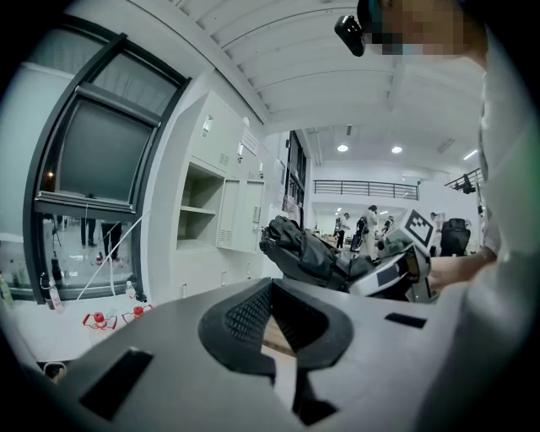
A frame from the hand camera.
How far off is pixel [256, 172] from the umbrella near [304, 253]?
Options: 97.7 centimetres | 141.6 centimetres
97.7 centimetres
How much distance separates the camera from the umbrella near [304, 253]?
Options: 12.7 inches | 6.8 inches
6.8 inches
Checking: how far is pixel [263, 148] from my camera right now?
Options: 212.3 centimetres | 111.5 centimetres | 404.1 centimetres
111.5 centimetres
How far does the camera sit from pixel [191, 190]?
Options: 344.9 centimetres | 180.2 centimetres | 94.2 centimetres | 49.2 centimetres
94.2 centimetres
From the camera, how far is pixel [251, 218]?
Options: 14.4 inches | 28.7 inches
28.7 inches
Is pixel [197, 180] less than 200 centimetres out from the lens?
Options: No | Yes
Yes
